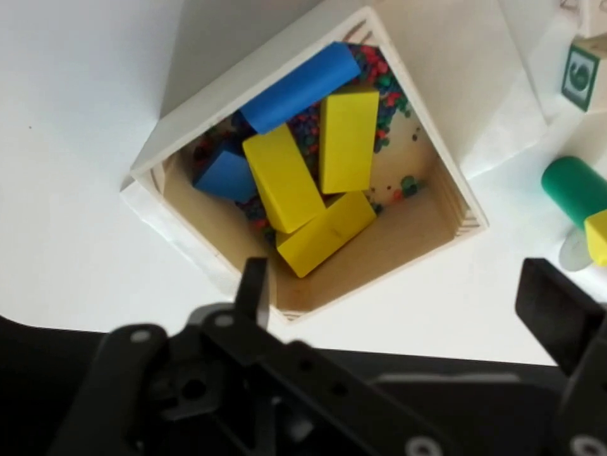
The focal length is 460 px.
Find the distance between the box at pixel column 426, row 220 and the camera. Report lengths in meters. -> The depth is 0.286 meters.
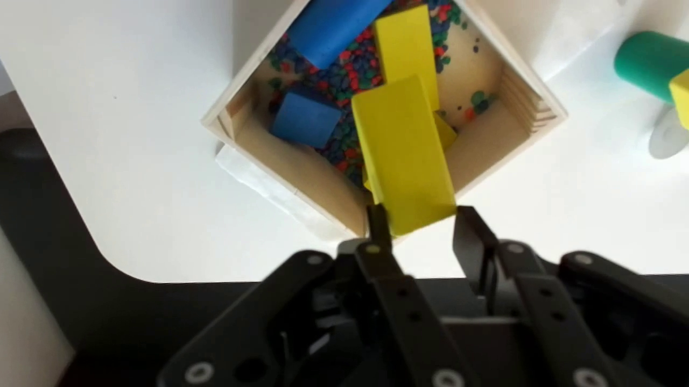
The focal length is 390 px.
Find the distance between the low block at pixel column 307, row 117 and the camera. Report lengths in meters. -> The depth is 0.249 meters.
